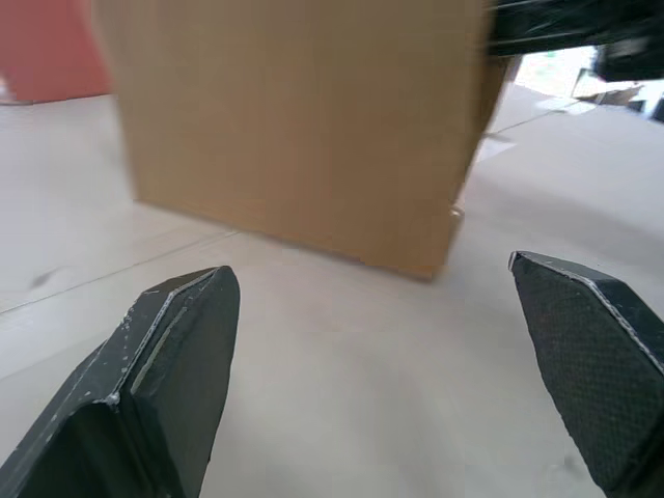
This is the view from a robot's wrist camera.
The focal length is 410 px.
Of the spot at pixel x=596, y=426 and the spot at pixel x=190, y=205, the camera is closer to the spot at pixel x=596, y=426.
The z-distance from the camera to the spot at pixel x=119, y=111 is 0.24m.
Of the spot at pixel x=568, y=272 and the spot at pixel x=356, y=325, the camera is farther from the spot at pixel x=356, y=325.
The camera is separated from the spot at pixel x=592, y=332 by 0.07m.
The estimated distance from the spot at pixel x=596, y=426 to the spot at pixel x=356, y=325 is 0.13m.
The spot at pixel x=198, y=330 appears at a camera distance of 0.07m.
